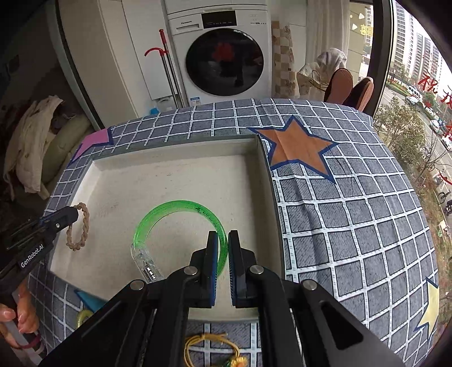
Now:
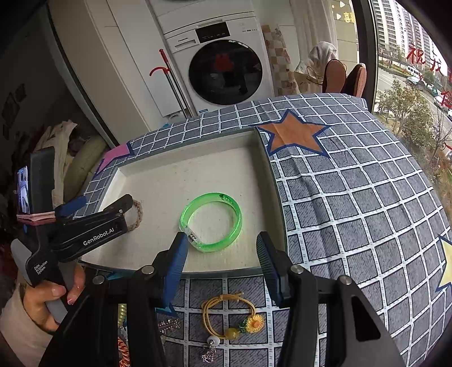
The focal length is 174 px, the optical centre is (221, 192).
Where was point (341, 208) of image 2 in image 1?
[342, 248]
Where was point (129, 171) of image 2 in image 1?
[105, 165]
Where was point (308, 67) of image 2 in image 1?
[314, 71]
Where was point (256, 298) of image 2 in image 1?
[241, 339]
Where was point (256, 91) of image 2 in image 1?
[254, 86]
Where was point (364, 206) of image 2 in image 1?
[364, 245]
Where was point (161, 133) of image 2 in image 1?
[146, 122]
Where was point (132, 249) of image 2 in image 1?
[103, 266]
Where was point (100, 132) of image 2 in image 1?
[85, 111]
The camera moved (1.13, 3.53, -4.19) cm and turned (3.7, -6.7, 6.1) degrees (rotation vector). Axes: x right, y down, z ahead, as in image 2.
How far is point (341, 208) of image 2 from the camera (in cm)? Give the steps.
Same point in image 1: (342, 248)
Lens distortion: too large to triangulate
Estimated depth ≈ 17.2 cm
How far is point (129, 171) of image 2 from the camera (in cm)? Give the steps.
Same point in image 1: (105, 165)
Lens distortion: too large to triangulate
Estimated depth ≈ 32.7 cm
